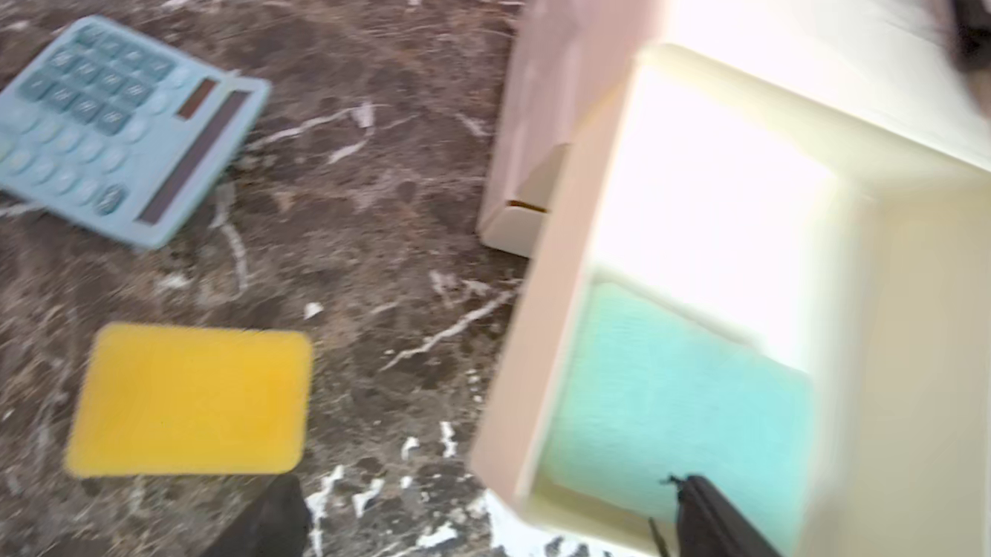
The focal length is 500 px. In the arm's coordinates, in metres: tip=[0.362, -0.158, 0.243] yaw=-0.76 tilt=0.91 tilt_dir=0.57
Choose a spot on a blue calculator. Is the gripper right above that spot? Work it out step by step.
Blue calculator: pixel (108, 130)
Where the gripper would land: (374, 466)
Offset right in the picture: about -0.174 m
Offset up in the picture: about 0.176 m
Picture right, in the arm's axes = (cos(yaw), sin(yaw)) = (cos(-0.76), sin(-0.76)) = (0.725, -0.689)
Picture up, in the arm's axes = (-sin(yaw), cos(yaw)) = (0.689, 0.725)
Move = offset right * picture right + offset up * picture up = -0.174 * (0.725, -0.689) + 0.176 * (0.689, 0.725) = (-0.005, 0.247) m
Target = tip + move = (0.362, -0.158) + (-0.005, 0.247) = (0.357, 0.089) m
Distance to move = sqrt((-0.005)^2 + 0.247^2) = 0.247 m
Lined up (within 0.02 m)? 0.247 >= 0.02, so no
